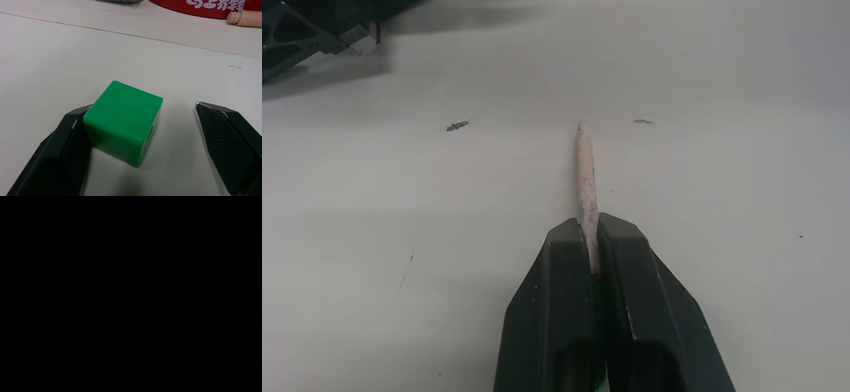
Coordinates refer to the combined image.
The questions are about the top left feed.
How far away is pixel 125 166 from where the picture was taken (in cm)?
8.5

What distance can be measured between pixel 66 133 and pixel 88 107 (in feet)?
0.079

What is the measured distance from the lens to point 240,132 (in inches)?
2.42

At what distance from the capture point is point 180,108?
108 mm

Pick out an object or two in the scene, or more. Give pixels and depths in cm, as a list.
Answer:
- green block [122, 122]: 7.1 cm

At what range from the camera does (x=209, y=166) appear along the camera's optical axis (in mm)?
85

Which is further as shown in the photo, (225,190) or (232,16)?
(232,16)

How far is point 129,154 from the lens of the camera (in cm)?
7.7

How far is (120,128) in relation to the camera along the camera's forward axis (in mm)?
69

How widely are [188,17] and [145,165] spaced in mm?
222

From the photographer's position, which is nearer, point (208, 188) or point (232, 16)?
point (208, 188)

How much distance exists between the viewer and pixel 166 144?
9.3 cm

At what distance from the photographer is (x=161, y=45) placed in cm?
17.2

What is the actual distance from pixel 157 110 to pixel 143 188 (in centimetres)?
3.9

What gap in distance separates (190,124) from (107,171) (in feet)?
0.188

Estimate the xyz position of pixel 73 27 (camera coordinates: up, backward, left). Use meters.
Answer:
(0.081, -0.185, 0.067)

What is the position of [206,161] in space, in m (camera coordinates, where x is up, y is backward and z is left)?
(-0.035, -0.087, -0.041)

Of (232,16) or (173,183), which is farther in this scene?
(232,16)
